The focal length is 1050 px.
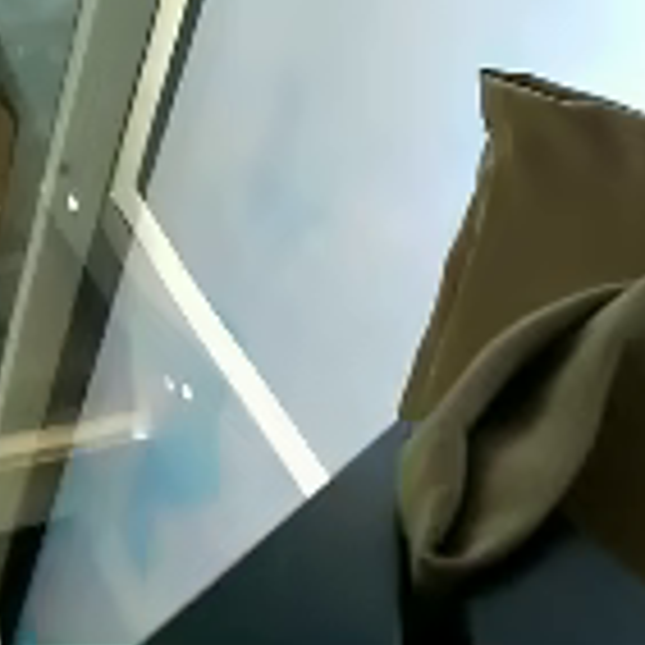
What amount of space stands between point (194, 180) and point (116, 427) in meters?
0.185

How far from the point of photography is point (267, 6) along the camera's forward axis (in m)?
0.518

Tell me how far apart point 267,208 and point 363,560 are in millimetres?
429

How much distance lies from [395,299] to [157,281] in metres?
0.201

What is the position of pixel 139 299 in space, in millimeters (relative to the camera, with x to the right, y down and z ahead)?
(-112, -14, 638)

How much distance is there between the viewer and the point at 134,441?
66.1 cm

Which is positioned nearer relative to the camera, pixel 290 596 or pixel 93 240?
pixel 290 596

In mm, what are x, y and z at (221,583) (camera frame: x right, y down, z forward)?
(-11, 28, 110)

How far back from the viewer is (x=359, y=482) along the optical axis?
5.46 inches

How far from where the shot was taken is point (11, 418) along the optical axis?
77.3 centimetres

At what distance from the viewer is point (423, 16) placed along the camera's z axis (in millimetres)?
441

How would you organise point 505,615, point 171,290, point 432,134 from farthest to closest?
1. point 171,290
2. point 432,134
3. point 505,615

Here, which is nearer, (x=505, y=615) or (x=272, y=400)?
(x=505, y=615)

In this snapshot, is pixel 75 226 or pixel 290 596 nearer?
pixel 290 596

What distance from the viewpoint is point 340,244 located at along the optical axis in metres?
0.494

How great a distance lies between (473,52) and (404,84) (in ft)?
0.131

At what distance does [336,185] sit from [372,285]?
5.3cm

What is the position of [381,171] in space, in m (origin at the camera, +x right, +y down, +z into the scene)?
(0.027, -0.068, 0.469)

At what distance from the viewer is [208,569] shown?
610 millimetres

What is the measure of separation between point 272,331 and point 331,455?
7.3 cm

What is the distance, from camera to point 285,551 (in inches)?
4.66

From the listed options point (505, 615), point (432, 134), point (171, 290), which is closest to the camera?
point (505, 615)

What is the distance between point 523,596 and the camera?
0.354 feet
